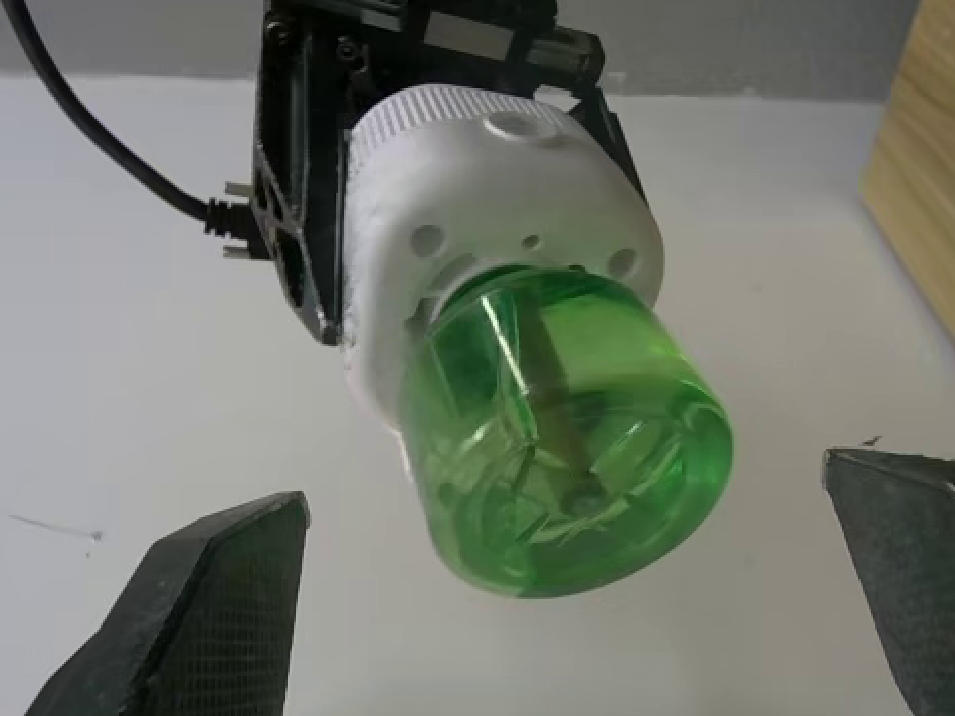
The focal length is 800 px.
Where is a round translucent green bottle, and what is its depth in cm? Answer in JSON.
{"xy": [529, 379], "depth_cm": 10.6}
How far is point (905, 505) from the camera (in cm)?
8.5
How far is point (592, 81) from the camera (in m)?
0.18
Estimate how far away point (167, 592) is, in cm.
7.2
